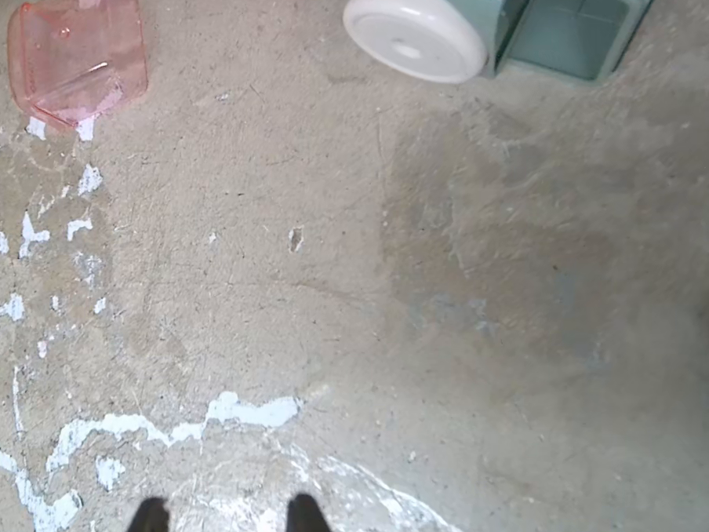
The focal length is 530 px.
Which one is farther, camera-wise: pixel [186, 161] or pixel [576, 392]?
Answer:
pixel [186, 161]
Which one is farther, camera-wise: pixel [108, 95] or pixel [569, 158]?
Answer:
pixel [108, 95]
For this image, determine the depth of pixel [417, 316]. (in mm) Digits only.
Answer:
206
